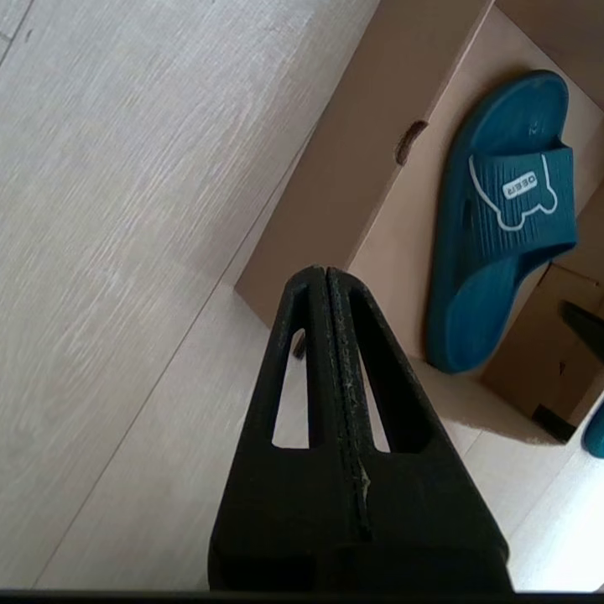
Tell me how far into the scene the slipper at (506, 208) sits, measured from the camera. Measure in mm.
That's 452 millimeters.
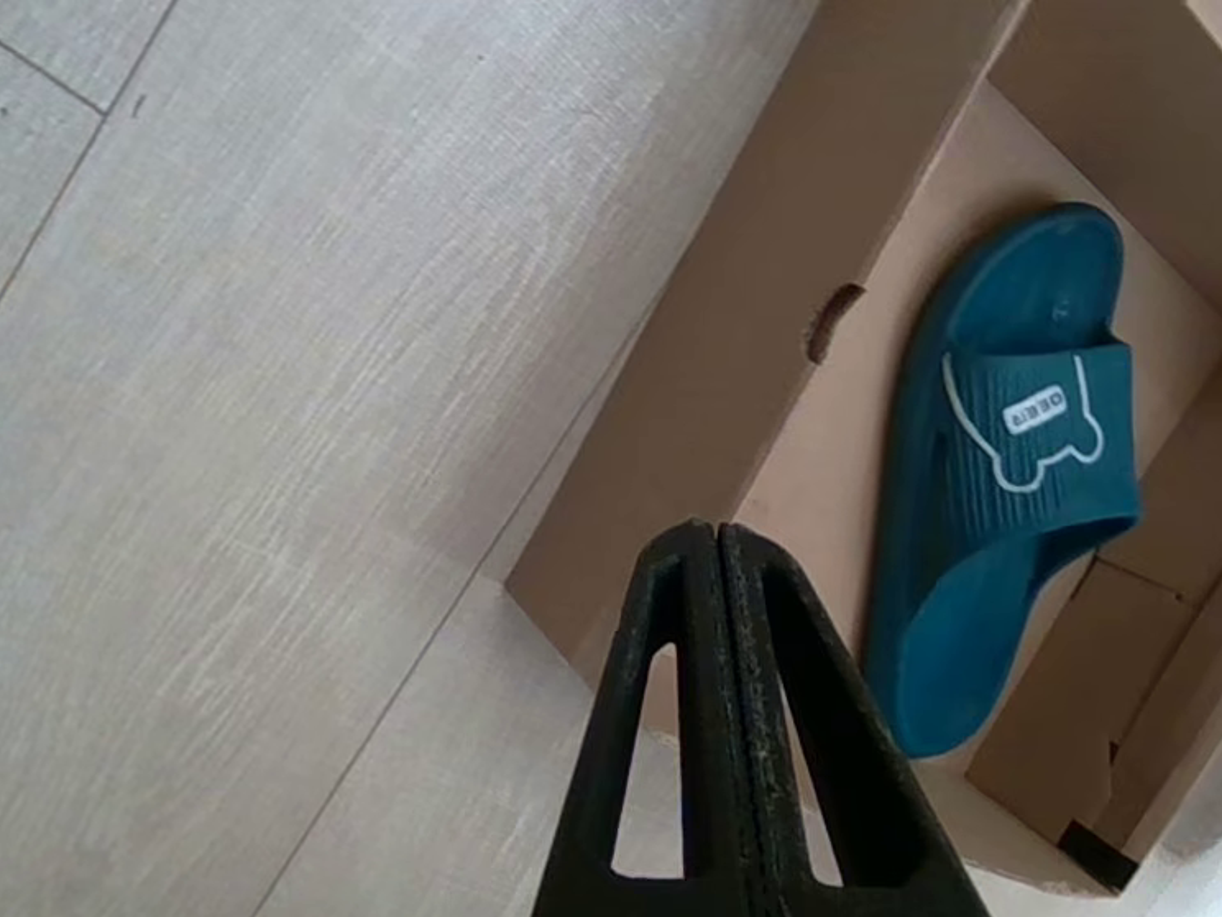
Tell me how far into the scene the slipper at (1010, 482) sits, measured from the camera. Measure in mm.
That's 483 millimeters.
